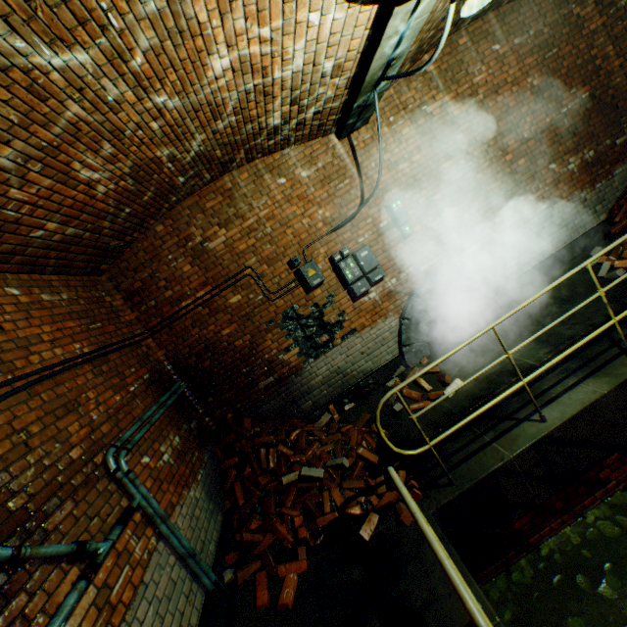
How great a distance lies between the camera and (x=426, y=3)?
283cm

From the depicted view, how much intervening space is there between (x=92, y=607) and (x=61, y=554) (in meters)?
0.45

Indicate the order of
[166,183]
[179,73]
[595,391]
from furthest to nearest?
1. [166,183]
2. [595,391]
3. [179,73]

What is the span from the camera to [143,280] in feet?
16.4

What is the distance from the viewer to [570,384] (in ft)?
12.4

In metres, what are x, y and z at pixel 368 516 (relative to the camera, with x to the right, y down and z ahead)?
(0.64, 2.35, 3.62)

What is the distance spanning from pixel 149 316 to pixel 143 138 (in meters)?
2.84

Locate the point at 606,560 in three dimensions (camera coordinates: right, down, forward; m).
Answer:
(3.49, 2.94, 3.73)

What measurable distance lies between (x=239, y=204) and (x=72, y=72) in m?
3.00

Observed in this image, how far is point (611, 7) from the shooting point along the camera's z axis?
201 inches

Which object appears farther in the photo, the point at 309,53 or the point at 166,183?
the point at 166,183

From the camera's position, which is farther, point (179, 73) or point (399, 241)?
point (399, 241)

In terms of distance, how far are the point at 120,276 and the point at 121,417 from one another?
244 cm

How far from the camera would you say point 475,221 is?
548cm

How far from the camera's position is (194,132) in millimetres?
3451

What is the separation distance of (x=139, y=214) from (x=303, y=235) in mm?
2392

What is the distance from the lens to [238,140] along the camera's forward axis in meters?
4.12

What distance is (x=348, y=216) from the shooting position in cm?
524

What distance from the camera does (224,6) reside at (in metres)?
2.20

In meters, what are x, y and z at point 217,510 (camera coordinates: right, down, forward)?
(-1.26, 2.57, 4.09)

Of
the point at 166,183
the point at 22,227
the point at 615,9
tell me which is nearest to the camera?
the point at 22,227

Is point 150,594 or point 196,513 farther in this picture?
point 196,513

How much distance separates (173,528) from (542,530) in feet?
13.3
